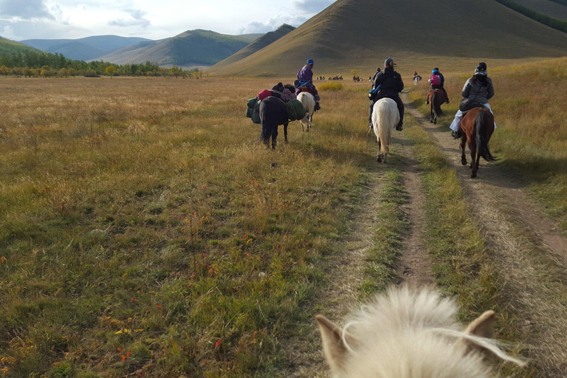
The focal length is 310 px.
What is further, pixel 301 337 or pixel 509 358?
pixel 301 337

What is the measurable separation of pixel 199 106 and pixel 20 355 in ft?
65.2

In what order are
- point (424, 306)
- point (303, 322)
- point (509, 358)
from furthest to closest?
point (303, 322), point (424, 306), point (509, 358)

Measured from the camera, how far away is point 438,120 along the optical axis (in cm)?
1552

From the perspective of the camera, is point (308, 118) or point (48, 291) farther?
point (308, 118)

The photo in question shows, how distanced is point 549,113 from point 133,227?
15.1 m

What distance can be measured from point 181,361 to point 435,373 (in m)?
2.52

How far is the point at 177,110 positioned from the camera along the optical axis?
63.3 ft

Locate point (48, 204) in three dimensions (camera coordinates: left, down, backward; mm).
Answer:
(4486, 289, -6000)

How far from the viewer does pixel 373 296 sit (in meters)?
3.52

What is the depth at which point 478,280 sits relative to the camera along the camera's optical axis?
383 cm

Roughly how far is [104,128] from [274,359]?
13960 millimetres

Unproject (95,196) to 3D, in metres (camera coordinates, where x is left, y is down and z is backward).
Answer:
(3.90, 0.15, -6.52)

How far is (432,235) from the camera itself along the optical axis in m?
5.05

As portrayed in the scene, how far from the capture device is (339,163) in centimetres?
899

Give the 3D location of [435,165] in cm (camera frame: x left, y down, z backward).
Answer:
(-415, -63, -857)

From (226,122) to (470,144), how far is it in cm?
1089

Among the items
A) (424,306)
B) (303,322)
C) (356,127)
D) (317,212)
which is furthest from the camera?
(356,127)

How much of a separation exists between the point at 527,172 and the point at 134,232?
8725mm

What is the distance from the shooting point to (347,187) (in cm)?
725

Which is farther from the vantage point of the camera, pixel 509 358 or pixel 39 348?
pixel 39 348

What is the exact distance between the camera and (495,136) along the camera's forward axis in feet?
34.7

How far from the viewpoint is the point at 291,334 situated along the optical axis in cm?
317
